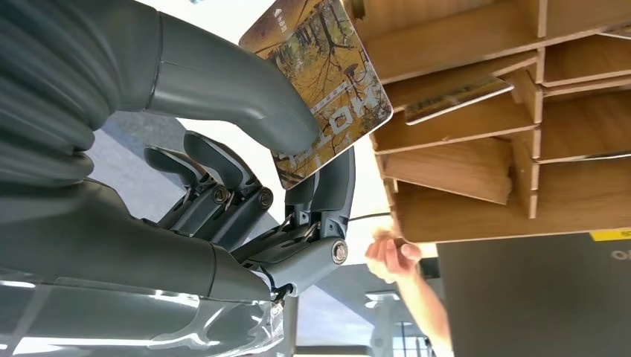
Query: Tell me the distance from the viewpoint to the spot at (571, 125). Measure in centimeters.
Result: Around 22.8 cm.
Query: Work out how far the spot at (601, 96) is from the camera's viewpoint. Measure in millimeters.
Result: Around 235 mm.
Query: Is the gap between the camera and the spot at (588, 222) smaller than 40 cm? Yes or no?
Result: Yes.
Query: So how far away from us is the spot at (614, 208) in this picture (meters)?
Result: Around 0.235 m.
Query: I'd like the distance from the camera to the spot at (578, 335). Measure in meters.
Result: Around 0.254 m.
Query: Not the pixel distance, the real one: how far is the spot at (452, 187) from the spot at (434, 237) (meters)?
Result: Around 0.044 m.
